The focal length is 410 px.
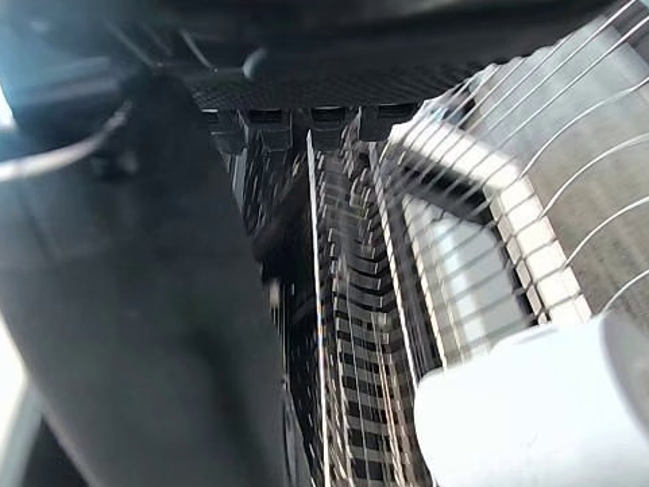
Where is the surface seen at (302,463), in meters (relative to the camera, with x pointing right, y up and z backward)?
(-0.006, -0.059, -0.112)

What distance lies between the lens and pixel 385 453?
1.102 ft

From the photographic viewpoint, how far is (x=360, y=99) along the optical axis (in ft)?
0.255

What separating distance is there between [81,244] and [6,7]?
30mm

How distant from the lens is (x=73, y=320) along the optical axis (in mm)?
51

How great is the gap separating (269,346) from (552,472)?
153mm

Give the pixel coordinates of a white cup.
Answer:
(559,412)

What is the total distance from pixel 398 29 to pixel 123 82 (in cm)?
3.6

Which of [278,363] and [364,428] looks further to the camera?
[364,428]

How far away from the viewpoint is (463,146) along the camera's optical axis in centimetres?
72.5

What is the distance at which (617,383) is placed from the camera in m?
0.159

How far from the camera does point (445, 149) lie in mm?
686

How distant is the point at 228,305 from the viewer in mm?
62

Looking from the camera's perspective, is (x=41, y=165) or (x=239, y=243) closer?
(x=41, y=165)

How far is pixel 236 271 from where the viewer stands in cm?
6.3

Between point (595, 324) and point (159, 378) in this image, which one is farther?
point (595, 324)

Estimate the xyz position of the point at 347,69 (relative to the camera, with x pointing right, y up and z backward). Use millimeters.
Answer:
(4, 27, -61)

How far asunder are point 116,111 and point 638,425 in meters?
0.189
